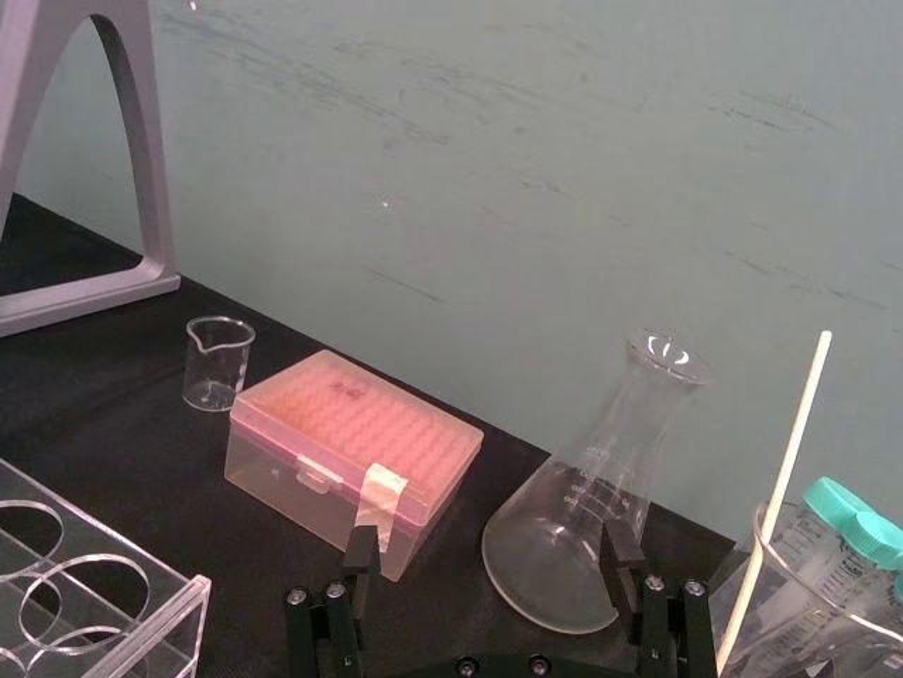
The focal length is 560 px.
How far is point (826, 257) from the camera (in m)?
0.554
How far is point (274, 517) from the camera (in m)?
0.293
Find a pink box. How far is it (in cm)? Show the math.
Location: (318, 430)
Endpoints: (246, 391), (443, 509)
Span in the image = √((443 - 246)² + (509 - 391)²) = 230 px
Real span ≈ 11.8 cm
Depth = focal length · real span / span in the image = 560 · 11.8 / 230 = 28.7 cm
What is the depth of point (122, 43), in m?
0.332
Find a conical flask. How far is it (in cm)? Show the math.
Location: (543, 536)
Endpoints: (532, 620), (645, 330)
Span in the image = √((645 - 532)² + (620 - 330)²) = 311 px
Real span ≈ 15.8 cm
Depth = focal length · real span / span in the image = 560 · 15.8 / 311 = 28.5 cm
